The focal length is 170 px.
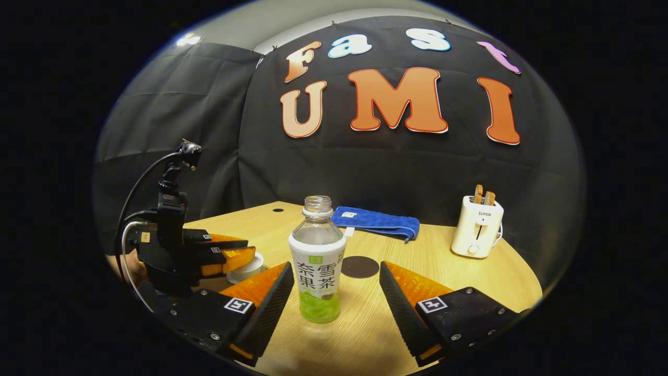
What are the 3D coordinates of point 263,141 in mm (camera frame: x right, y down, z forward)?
(-380, -304, 799)

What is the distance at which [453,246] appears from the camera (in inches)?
13.46

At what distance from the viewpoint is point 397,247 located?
1.324ft

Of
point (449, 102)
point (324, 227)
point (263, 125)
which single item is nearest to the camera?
point (324, 227)

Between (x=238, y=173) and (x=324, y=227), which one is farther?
(x=238, y=173)

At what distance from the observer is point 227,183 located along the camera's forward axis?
0.862 meters

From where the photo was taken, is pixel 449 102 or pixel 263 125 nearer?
pixel 449 102

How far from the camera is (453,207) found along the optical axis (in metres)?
0.467

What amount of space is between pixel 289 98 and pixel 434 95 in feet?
2.121

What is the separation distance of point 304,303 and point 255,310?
0.126 metres

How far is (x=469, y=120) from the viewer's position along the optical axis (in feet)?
1.197

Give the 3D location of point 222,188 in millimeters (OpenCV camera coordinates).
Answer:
(-672, -29, 846)

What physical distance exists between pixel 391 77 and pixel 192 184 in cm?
122.0

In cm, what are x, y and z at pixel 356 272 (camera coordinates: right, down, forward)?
(4.3, 18.6, 30.7)

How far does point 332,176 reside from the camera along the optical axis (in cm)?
67.2

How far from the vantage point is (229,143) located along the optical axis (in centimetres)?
86.5

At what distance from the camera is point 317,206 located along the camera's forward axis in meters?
0.143

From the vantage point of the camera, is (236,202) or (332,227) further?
(236,202)

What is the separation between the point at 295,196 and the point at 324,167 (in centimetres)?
22.3

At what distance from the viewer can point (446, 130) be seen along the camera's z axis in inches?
16.64

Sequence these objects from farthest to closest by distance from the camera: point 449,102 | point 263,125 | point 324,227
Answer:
point 263,125 → point 449,102 → point 324,227

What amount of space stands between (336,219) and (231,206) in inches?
28.15

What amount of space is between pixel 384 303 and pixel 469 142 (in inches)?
21.54
